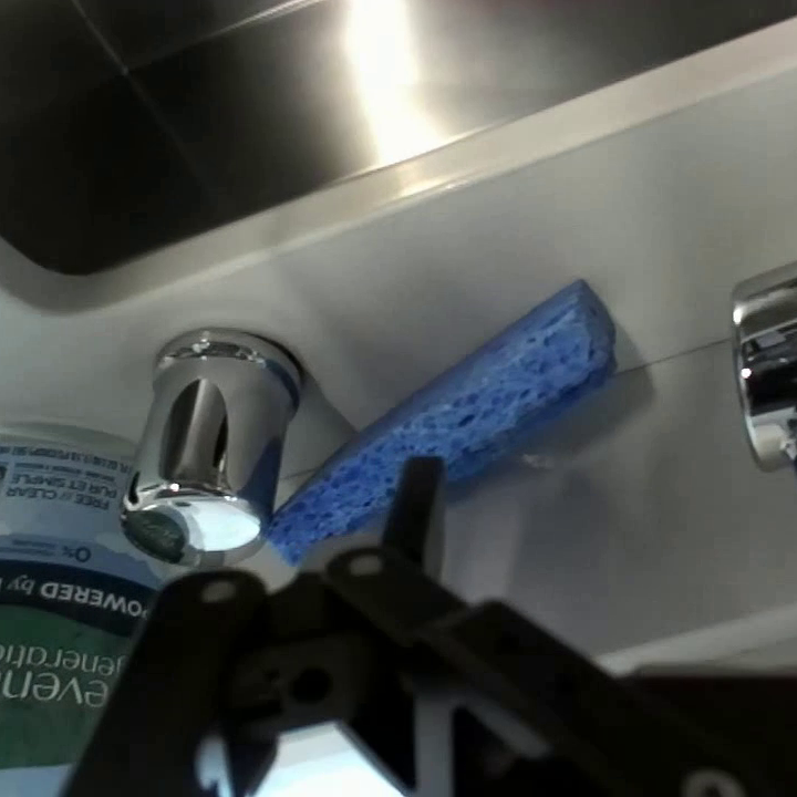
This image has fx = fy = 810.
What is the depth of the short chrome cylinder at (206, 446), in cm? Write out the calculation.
True size ≈ 4.0 cm
Edges: (143, 432), (280, 464)
Apparent size = √((280 − 143)² + (464 − 432)²) = 141 px
Distance from the camera = focal length × true size ÷ apparent size = 810 × 4.0 ÷ 141 = 23.0 cm
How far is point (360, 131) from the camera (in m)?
0.38
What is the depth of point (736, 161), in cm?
23.4
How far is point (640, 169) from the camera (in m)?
0.23
